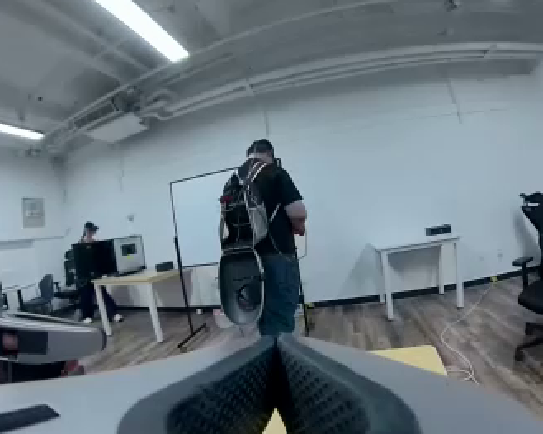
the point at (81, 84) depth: 9.8 ft
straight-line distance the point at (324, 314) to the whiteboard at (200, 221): 6.2 ft
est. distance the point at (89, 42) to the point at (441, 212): 16.1 ft
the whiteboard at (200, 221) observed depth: 8.8 ft
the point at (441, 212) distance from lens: 9.5 ft
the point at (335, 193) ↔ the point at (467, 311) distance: 6.9 ft
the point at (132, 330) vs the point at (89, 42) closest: The point at (89, 42)
